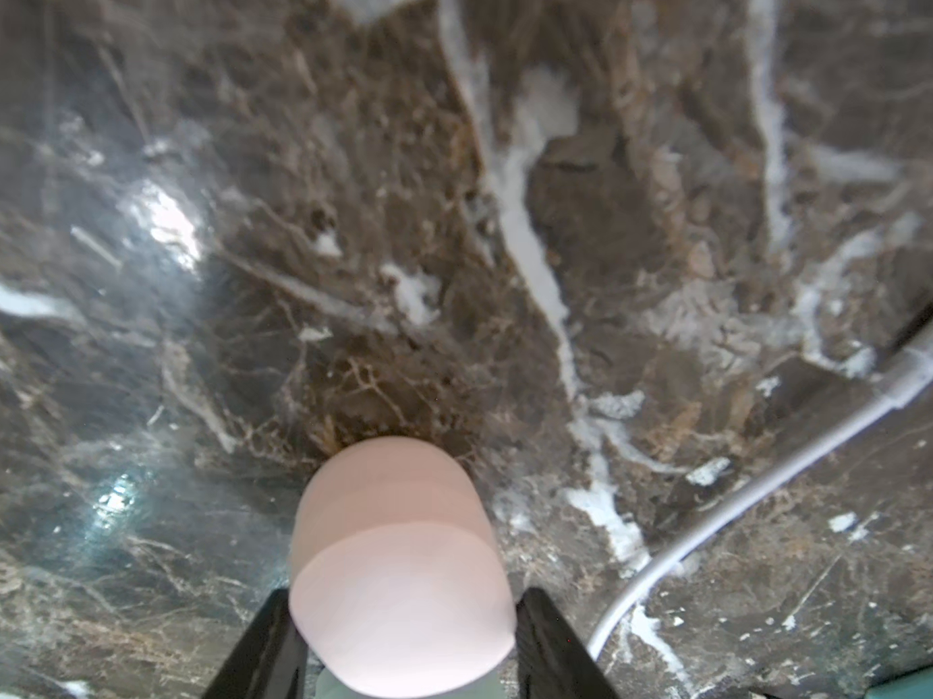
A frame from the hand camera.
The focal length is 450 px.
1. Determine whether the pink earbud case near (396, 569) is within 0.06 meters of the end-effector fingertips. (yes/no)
yes
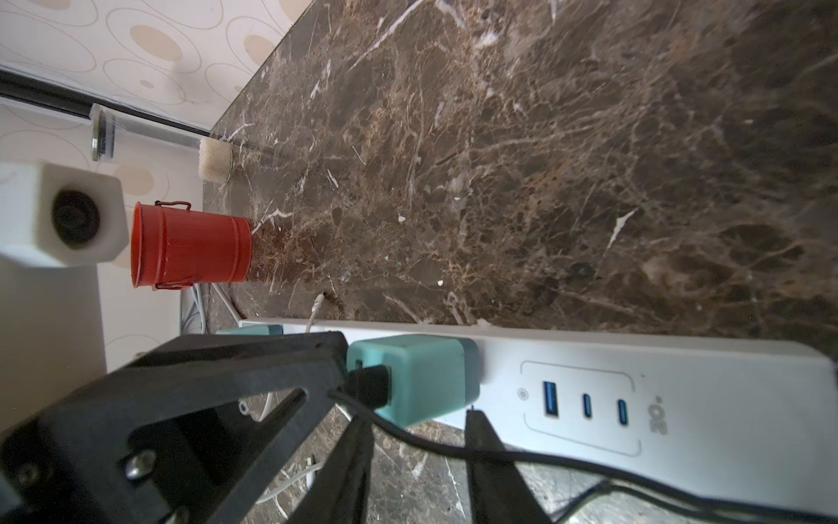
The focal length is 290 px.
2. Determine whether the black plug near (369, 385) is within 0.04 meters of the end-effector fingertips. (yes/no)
yes
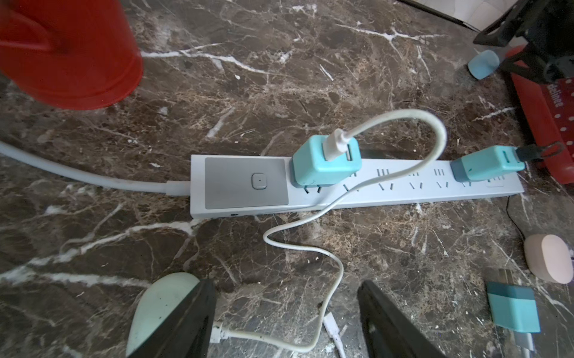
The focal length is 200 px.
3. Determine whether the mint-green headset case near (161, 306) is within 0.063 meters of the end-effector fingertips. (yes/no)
no
